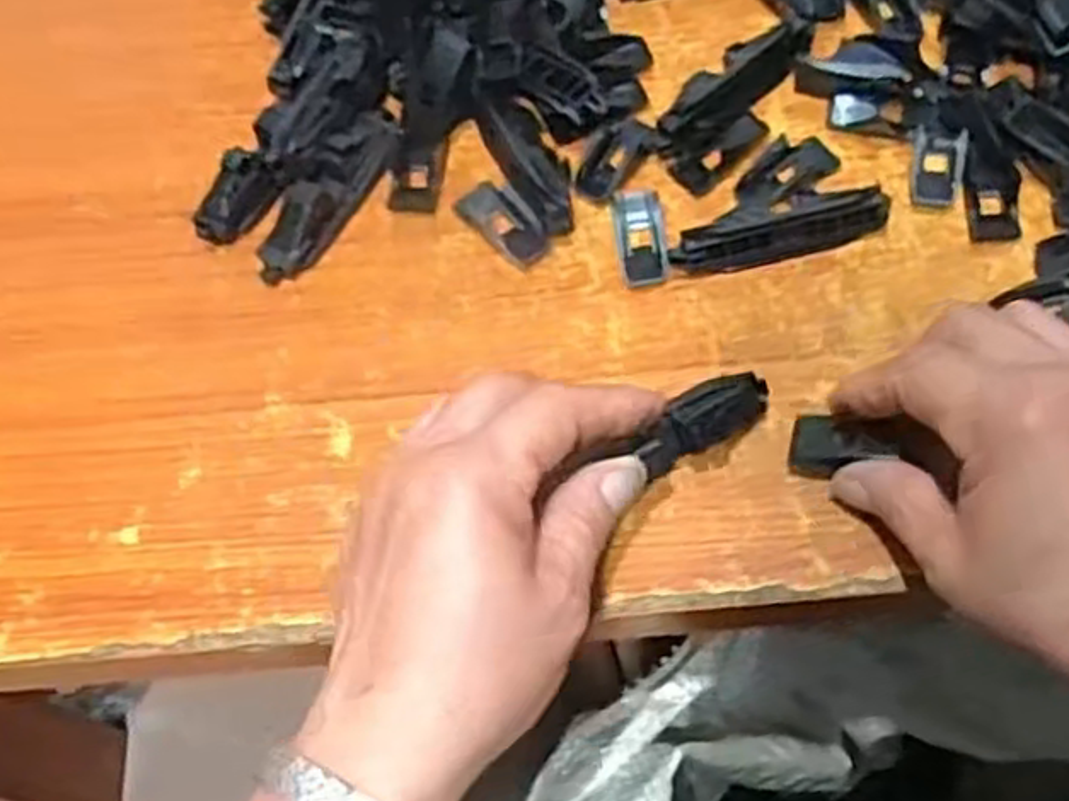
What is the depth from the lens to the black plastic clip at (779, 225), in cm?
40.8
